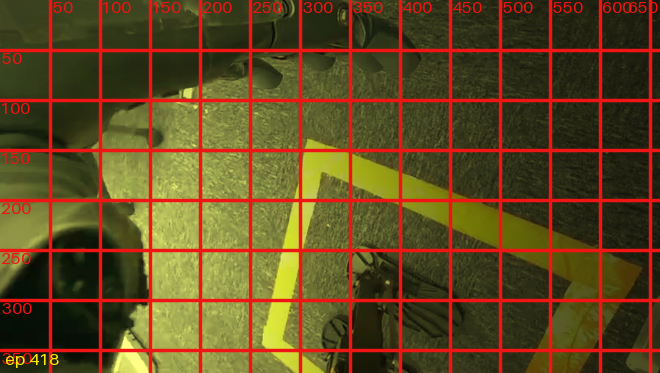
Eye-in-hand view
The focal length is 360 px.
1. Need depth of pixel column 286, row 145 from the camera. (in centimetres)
82.3 cm
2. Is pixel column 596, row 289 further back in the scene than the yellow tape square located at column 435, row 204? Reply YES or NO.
NO
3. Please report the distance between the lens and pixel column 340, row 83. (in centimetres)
71.4 cm
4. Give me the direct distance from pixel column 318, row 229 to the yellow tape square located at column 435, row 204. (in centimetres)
27.7 cm
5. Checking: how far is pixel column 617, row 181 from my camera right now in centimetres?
47.0 cm
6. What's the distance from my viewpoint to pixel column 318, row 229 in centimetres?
78.9 cm
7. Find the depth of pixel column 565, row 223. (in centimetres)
50.9 cm
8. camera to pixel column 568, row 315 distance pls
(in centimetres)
51.7 cm
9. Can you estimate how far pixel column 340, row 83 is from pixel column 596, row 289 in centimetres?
54.6 cm
